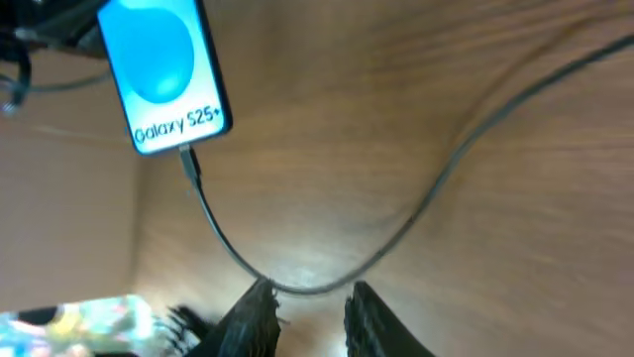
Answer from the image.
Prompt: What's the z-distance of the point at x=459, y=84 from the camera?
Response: Its depth is about 22.7 centimetres.

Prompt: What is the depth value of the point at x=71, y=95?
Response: 75.7 centimetres from the camera.

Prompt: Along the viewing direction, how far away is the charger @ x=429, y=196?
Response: The depth is 23.8 centimetres.

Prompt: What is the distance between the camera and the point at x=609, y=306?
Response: The point at x=609, y=306 sits about 16.3 centimetres away.

